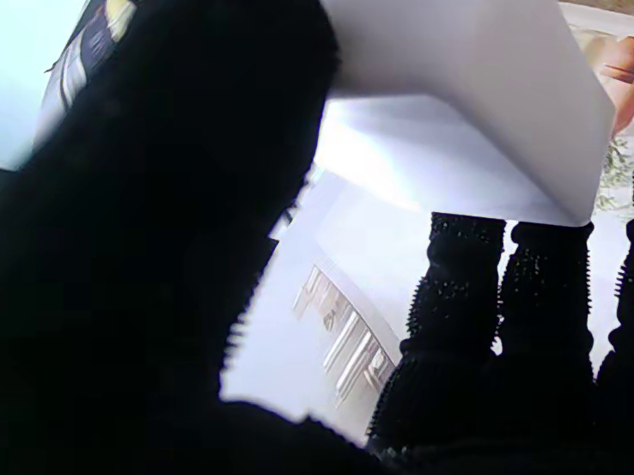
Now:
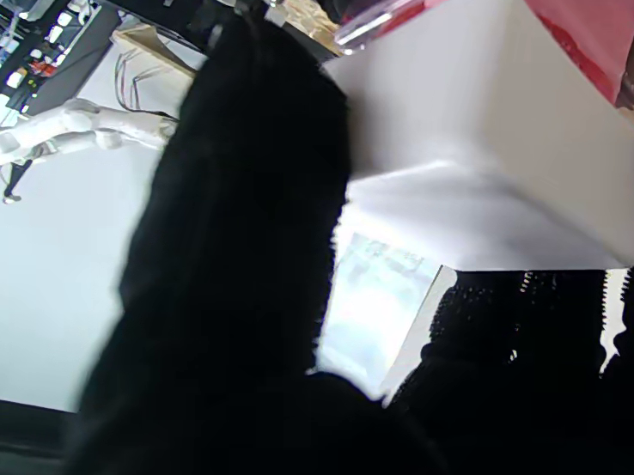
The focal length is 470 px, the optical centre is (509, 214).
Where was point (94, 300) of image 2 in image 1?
out of view
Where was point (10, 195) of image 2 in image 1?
out of view
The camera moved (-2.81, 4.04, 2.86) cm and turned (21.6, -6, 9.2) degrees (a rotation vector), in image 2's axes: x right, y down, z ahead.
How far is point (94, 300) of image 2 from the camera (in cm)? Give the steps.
Same point in image 1: out of view, so can't triangulate
Depth ≈ 324.0 cm
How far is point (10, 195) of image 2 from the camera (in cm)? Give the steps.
Same point in image 1: out of view, so can't triangulate
Depth ≈ 285.4 cm
